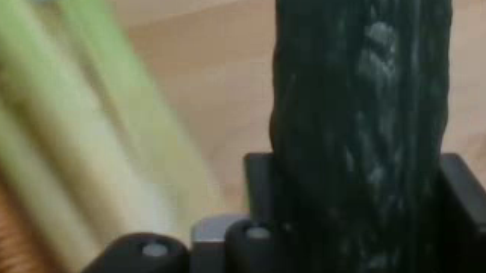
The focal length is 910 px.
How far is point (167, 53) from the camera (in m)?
0.363
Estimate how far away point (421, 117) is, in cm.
15.2
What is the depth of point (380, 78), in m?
0.149
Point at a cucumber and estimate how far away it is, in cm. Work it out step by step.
Position in the image: (361, 67)
Edge pixels: (277, 26), (448, 30)
Size in pixels = √((448 - 277)² + (30 - 26)²) = 171 px
Real size ≈ 2.9 cm
Depth = focal length · real size / size in pixels = 910 · 2.9 / 171 = 15.4 cm
